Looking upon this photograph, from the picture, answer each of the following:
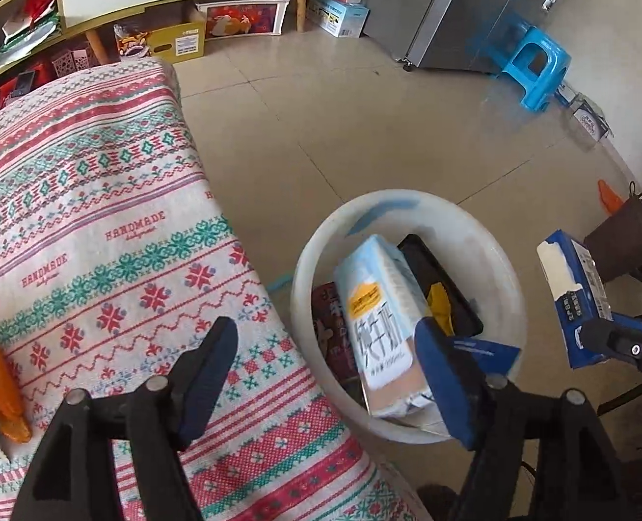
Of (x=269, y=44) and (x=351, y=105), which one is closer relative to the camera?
(x=351, y=105)

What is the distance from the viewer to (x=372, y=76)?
88.9cm

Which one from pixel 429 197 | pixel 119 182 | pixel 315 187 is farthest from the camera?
pixel 315 187

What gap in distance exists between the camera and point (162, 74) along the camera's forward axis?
0.228 metres

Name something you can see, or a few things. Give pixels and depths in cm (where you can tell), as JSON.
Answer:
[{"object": "patterned tablecloth", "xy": [93, 241], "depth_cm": 14.3}, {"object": "white bin", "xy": [500, 280], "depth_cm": 22.5}, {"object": "blue stool", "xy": [540, 64]}, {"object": "light-blue milk carton", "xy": [378, 324]}, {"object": "grey fridge", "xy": [486, 0]}, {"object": "brown pot", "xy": [628, 236]}]

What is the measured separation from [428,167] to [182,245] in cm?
71.7

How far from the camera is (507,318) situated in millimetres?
215

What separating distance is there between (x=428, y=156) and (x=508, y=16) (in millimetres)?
1005

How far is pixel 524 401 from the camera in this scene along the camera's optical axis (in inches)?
2.46

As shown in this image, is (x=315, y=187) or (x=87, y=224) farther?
(x=315, y=187)

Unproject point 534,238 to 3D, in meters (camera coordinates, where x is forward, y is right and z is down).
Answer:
(0.740, 0.639, -0.057)

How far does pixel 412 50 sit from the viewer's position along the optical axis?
0.911m

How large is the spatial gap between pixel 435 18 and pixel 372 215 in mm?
1025

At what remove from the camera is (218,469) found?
0.372 ft

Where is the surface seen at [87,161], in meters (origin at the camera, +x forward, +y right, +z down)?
(0.161, -0.170, -0.069)

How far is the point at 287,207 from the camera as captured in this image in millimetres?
574

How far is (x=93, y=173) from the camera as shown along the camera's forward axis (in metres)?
0.160

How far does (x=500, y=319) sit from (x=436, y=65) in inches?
46.11
